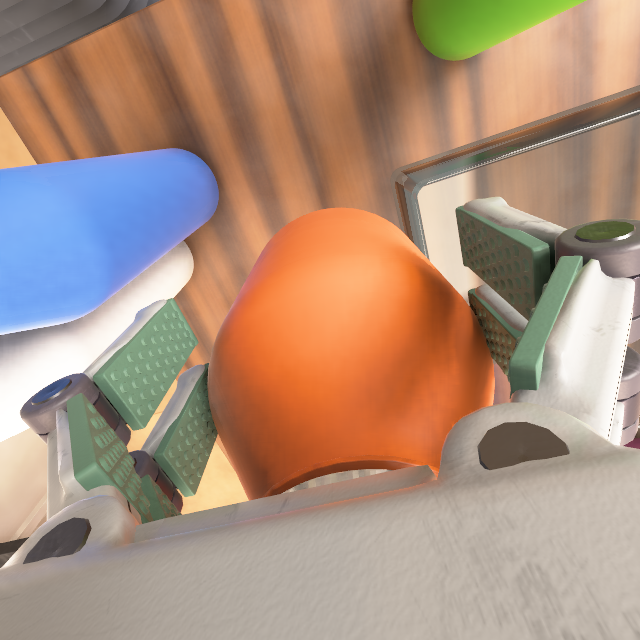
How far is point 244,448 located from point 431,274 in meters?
0.080

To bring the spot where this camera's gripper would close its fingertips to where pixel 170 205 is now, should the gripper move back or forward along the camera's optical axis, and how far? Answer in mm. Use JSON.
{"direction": "forward", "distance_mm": 87}

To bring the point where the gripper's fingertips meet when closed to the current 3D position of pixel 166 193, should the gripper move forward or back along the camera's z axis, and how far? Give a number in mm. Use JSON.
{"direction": "forward", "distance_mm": 86}

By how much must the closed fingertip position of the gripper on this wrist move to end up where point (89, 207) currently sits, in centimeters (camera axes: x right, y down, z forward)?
(-9.8, -4.8, 2.0)

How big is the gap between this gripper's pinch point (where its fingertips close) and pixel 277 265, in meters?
0.028

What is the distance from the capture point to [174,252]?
0.310m

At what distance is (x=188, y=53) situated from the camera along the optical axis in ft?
0.891

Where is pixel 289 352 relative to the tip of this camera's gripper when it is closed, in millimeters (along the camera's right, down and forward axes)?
(-11, 8, -30)

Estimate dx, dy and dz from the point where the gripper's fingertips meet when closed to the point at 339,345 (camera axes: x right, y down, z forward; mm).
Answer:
(2, 5, -33)

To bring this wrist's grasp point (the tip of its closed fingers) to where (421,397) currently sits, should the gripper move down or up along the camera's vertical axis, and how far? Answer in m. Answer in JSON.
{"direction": "down", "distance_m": 0.018}

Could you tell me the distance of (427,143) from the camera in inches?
11.75

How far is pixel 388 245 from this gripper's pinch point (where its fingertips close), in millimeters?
38

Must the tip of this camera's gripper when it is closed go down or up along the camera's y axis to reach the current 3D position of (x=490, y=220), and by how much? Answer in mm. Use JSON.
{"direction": "up", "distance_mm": 28}

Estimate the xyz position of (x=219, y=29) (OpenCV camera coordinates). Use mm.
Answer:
(-74, -214, 265)

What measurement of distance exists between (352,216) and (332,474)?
0.136 metres

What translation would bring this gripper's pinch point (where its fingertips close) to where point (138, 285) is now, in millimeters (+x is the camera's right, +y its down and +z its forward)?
(-128, -25, 119)

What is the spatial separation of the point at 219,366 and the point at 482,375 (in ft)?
0.277

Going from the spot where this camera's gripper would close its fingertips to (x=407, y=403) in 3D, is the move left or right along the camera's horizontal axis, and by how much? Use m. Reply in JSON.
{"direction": "right", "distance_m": 0.019}

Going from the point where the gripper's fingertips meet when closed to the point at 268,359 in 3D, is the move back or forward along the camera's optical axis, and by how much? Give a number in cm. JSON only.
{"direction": "back", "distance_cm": 2.7}

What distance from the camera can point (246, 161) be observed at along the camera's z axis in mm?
306
